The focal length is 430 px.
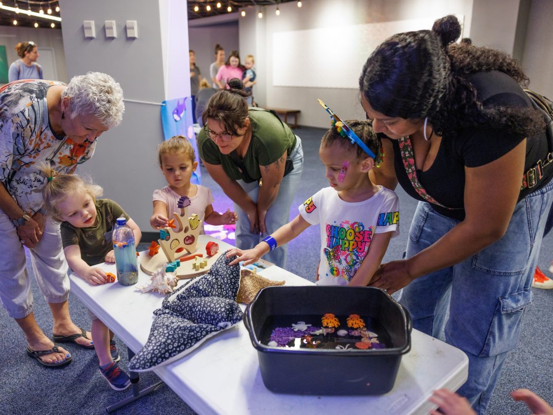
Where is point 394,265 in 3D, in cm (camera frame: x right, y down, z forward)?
(33, 16, 121)

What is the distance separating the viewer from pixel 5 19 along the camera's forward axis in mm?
11966

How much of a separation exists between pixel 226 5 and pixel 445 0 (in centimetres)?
538

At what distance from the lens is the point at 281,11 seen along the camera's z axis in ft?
31.5

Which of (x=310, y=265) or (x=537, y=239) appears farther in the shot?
(x=310, y=265)

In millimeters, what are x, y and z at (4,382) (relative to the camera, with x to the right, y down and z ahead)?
(-1176, 755, 1851)

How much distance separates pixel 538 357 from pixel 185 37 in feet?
10.1

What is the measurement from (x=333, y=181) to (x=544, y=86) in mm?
5518

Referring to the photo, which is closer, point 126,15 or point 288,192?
point 288,192

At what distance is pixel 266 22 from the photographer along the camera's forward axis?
33.2ft

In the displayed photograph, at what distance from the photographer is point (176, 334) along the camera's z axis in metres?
1.02

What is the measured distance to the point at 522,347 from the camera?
81.7 inches

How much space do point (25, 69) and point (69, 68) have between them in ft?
12.8

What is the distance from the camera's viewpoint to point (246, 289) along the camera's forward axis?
1286mm

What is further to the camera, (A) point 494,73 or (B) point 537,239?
(B) point 537,239

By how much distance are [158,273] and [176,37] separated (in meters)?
2.34

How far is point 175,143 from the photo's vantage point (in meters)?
1.90

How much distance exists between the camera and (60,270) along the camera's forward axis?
6.48 feet

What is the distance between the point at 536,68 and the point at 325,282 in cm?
559

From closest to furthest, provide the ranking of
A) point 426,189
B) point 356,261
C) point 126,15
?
point 426,189
point 356,261
point 126,15

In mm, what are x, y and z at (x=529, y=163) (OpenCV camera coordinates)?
(626, -108, 1061)

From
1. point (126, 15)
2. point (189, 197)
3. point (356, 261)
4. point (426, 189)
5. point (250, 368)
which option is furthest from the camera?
point (126, 15)

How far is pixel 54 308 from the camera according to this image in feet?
6.80
